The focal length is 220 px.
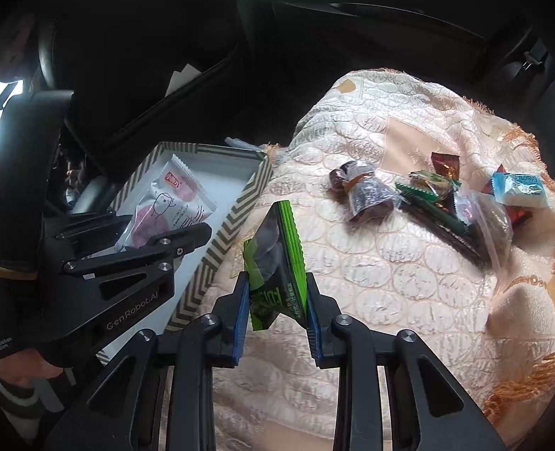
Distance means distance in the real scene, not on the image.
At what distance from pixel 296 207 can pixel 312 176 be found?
4.4 cm

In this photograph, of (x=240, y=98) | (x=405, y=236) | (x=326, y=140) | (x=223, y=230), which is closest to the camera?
(x=405, y=236)

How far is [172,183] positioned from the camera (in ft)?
0.453

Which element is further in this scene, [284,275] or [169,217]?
[169,217]

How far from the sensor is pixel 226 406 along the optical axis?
127mm

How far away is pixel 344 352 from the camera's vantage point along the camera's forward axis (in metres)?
0.065

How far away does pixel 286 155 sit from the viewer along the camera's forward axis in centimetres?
29.7

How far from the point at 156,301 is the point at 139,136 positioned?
1.205ft

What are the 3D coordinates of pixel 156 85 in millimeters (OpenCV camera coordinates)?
(-228, -266, 300)

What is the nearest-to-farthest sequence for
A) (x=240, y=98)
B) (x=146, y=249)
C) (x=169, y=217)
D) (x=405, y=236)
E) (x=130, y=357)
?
(x=130, y=357), (x=146, y=249), (x=169, y=217), (x=405, y=236), (x=240, y=98)

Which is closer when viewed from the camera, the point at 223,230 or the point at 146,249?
the point at 146,249

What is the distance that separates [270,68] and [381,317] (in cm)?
71.1

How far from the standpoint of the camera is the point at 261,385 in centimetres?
13.4

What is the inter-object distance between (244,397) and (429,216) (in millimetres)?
233

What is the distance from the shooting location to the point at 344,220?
197 millimetres

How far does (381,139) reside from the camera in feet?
0.835

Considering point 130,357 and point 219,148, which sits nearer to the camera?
point 130,357

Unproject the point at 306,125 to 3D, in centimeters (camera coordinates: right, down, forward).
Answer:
(4.3, -14.7, 29.5)

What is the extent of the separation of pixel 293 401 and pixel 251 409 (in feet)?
0.110

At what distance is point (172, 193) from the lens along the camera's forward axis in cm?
13.8

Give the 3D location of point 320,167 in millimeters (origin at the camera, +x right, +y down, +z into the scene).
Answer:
(51, -70, 252)

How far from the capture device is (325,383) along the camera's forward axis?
126 millimetres

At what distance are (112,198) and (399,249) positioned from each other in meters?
0.425
